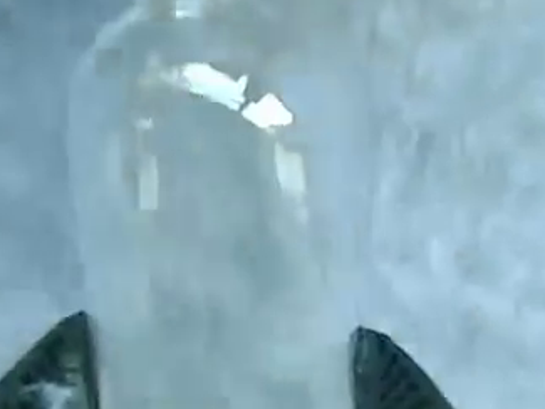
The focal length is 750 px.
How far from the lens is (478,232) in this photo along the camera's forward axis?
13.7 cm

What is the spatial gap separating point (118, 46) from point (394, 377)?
0.068 metres

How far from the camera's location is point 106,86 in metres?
0.122

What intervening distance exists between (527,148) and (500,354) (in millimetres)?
39

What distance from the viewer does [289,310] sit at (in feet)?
0.422

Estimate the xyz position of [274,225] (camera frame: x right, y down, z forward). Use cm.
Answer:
(0.0, 0.3, 12.5)

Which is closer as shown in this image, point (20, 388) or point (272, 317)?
point (20, 388)

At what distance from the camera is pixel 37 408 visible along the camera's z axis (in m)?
0.098

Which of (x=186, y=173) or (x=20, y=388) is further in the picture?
(x=186, y=173)

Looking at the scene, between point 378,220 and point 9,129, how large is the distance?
0.215ft

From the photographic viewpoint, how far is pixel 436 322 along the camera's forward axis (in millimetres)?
140

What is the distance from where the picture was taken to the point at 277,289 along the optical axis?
0.127 m

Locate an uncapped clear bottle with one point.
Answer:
(198,193)

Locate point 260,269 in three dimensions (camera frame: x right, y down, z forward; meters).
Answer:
(-0.002, 0.011, 0.126)

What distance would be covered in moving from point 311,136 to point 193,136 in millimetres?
22

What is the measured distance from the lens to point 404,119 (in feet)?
0.429

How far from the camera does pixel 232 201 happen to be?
0.123 m
